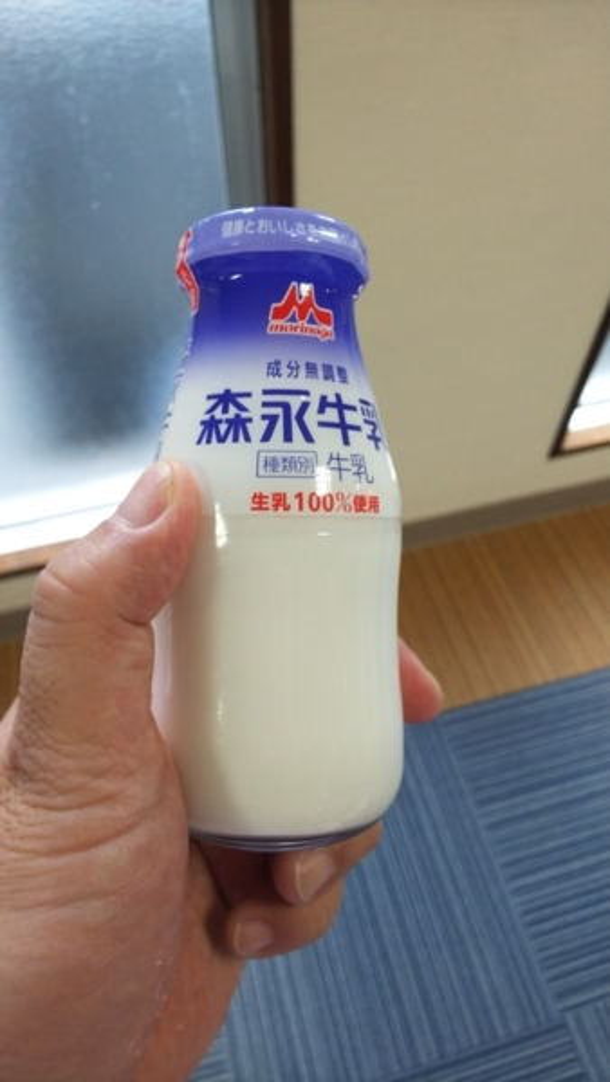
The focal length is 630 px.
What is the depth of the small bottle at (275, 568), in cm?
15.5
